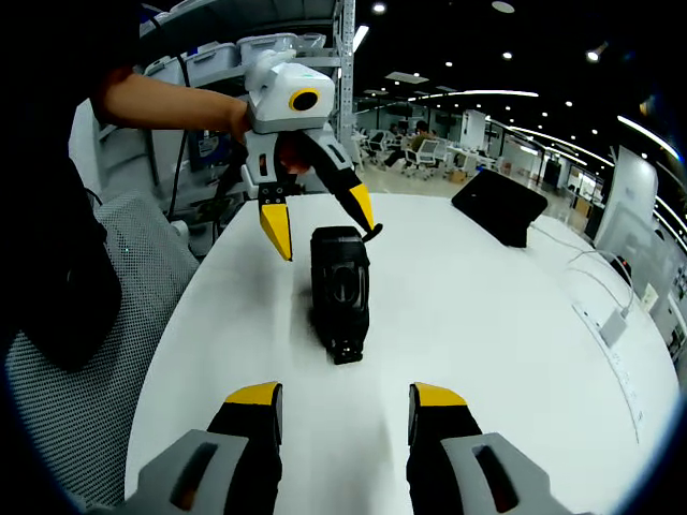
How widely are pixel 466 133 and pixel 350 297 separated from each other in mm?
5796

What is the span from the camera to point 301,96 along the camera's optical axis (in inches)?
5.88

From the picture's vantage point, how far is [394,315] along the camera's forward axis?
22.6 centimetres

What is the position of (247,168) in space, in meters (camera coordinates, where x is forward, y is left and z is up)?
(0.188, 0.095, 0.101)

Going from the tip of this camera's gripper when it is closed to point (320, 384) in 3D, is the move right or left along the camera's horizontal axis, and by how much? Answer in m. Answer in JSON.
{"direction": "left", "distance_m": 0.025}

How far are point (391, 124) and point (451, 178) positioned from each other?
6.941 feet

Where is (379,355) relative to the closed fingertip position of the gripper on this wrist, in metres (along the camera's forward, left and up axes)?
(0.063, -0.025, -0.010)

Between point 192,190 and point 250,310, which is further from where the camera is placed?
point 192,190

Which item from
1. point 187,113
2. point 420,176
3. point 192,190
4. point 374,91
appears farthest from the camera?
point 374,91

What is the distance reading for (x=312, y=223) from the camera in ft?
1.30

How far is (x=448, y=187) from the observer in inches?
130.67

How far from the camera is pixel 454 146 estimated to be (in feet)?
13.12

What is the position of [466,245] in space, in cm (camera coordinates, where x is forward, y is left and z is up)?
(35.6, -21.0, 4.9)

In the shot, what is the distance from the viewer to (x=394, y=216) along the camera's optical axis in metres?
0.43

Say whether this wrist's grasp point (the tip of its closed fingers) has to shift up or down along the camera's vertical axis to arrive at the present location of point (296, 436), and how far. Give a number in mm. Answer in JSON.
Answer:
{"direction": "down", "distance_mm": 54}

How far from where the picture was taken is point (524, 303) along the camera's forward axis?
24.2cm

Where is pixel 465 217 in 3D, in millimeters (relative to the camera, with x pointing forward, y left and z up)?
(466, -276, 131)

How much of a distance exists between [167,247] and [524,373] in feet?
1.52

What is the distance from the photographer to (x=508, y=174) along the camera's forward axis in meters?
3.58

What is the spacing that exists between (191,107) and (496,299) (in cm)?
45.3

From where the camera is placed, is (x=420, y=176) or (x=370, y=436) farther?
(x=420, y=176)

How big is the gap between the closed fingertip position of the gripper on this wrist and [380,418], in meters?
0.05

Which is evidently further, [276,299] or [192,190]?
[192,190]

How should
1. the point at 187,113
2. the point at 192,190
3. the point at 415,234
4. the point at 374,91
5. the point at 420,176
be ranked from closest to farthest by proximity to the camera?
1. the point at 187,113
2. the point at 415,234
3. the point at 192,190
4. the point at 420,176
5. the point at 374,91

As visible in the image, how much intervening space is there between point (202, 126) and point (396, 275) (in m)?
0.32

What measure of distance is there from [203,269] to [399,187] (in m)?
3.14

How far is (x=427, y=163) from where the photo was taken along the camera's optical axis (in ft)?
12.41
